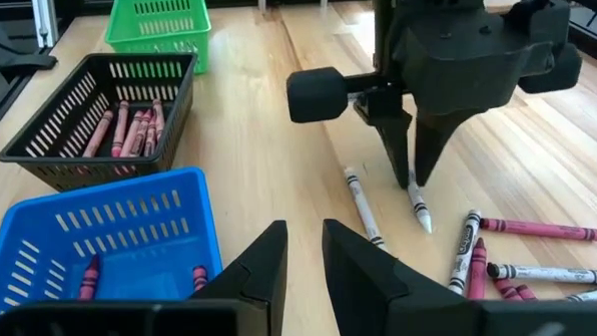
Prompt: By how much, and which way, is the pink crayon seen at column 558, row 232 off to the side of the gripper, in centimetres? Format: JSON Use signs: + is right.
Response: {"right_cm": 19.3}

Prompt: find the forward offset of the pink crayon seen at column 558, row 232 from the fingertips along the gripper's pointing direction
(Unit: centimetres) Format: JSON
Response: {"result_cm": 11.0}

